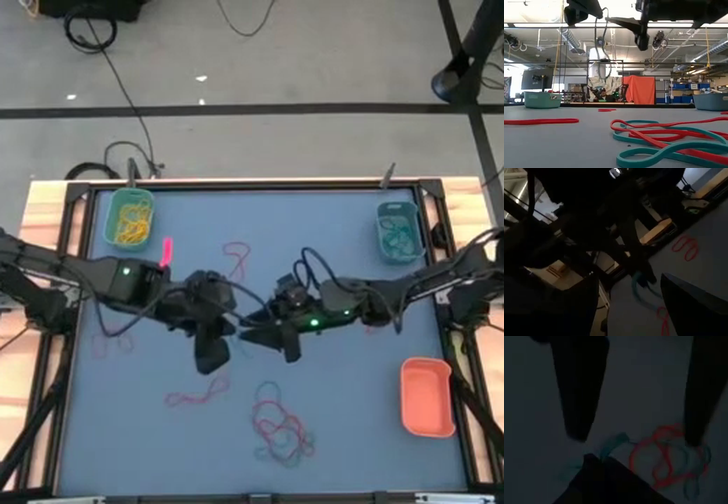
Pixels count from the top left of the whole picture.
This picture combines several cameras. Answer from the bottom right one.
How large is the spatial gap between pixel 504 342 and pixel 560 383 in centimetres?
26.5

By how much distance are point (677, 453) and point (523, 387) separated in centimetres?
24.7

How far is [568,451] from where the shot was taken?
1.009ft

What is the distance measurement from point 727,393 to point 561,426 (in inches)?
12.13

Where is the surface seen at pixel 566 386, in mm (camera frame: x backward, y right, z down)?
(-107, -23, -16)

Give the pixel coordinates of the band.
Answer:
[612, 442]

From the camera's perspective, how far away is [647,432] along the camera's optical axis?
364mm

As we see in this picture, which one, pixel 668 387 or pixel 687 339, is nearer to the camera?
pixel 668 387

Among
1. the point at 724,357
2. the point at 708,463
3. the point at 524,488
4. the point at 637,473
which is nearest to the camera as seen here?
the point at 724,357

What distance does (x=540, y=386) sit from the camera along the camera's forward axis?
1.050ft

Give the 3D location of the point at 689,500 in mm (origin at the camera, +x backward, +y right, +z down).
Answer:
(-356, 105, 117)

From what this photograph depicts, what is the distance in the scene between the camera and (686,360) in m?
0.439

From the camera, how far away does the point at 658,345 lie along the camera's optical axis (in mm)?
426

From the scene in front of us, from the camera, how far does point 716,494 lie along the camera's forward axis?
1.234 feet

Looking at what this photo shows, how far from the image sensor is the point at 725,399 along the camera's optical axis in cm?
44.4

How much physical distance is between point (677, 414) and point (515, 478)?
26.5cm

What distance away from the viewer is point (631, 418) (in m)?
0.360

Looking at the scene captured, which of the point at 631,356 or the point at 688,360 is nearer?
the point at 631,356
